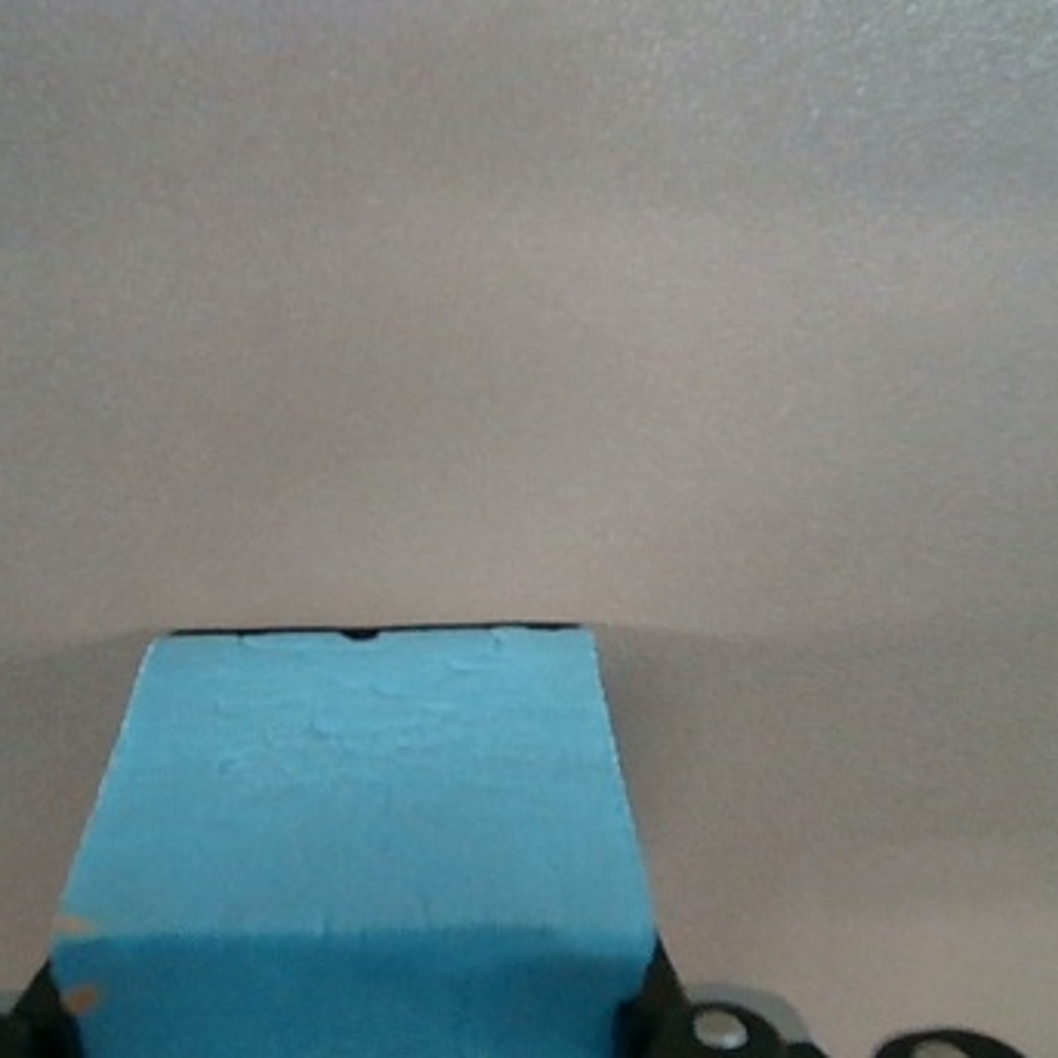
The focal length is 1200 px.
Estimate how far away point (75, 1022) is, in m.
0.120
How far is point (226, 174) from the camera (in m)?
0.146
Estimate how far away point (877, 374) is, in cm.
15.5
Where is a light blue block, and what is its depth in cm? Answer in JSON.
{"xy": [356, 933], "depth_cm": 11.8}
